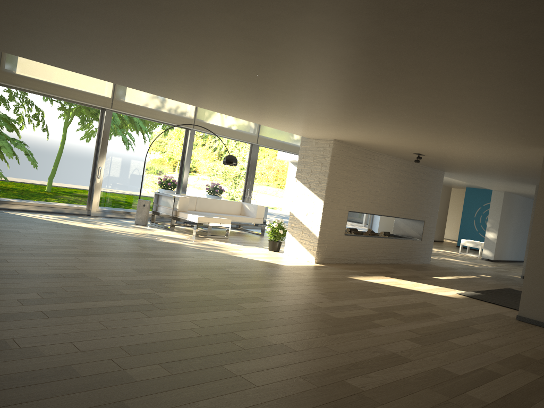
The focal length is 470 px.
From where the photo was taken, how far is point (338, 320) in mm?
4067

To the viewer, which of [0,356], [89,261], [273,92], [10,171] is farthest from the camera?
[10,171]

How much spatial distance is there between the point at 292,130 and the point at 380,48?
4.30m

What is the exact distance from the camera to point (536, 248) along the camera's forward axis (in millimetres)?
5220

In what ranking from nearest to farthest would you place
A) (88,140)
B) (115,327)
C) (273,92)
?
(115,327) < (273,92) < (88,140)

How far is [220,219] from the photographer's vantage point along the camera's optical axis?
8.68 m

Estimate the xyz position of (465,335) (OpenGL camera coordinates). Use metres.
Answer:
(1.74, -1.23, -4.22)

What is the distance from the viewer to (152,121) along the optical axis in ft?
31.9

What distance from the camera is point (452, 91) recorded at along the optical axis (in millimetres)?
3488

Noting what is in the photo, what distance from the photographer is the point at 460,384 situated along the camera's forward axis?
2.96 metres

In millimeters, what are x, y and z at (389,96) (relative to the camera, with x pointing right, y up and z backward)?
(989, 852, -3975)

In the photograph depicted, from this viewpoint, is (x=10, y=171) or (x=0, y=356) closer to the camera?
(x=0, y=356)

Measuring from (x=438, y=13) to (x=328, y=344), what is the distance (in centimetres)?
226

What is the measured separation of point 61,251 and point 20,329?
2657 millimetres

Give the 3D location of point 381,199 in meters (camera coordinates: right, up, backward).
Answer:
(1.95, -0.03, -8.38)

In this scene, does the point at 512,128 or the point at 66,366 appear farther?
the point at 512,128

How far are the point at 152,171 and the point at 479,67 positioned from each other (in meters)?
7.94

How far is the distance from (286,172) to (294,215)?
4.83 metres

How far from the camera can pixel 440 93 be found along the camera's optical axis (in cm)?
362

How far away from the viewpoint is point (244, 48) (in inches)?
126

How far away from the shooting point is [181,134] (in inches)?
403

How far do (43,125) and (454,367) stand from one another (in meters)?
7.79

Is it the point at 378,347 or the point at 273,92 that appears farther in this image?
the point at 273,92
